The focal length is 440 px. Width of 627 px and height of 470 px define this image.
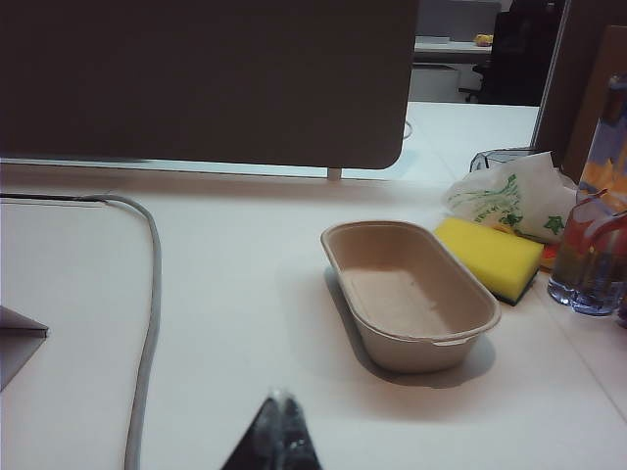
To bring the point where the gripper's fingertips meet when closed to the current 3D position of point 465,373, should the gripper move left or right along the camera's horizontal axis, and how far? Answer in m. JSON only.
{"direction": "right", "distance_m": 0.118}

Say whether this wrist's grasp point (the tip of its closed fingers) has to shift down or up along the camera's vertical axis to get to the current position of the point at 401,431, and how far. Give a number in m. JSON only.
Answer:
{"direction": "down", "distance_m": 0.088}

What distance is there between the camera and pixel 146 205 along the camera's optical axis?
0.59 m

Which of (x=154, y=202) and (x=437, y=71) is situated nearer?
(x=154, y=202)

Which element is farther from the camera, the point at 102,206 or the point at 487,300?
the point at 102,206

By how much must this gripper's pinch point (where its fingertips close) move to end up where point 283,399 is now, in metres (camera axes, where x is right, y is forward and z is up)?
(-0.015, 0.207, -0.075)

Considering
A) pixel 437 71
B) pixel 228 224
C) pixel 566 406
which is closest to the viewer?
pixel 566 406

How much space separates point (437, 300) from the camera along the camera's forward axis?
1.314 ft

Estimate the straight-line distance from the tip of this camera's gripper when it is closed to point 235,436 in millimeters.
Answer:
205

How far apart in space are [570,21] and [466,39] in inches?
132.87

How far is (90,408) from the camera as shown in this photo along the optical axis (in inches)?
11.47

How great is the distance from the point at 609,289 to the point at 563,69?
354mm

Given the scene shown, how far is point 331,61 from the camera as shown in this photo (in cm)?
61.6

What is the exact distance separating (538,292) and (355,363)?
21.8 centimetres

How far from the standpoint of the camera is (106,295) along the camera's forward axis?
40.4cm

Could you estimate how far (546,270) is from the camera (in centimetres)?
47.3

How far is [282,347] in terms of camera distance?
349mm

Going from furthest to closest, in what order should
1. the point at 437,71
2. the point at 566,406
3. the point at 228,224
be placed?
the point at 437,71
the point at 228,224
the point at 566,406

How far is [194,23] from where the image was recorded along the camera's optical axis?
0.60m

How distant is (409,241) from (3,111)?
0.63m

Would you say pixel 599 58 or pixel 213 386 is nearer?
pixel 213 386

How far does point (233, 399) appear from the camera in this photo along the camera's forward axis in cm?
30.0

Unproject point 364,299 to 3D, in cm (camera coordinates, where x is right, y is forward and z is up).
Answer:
(4.3, 41.6, -6.1)

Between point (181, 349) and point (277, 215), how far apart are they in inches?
10.24

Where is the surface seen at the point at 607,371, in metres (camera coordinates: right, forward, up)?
(0.219, 0.339, -0.105)

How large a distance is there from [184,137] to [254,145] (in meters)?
0.10

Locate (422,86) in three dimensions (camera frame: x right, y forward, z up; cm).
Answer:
(82.3, 355.0, 116.8)
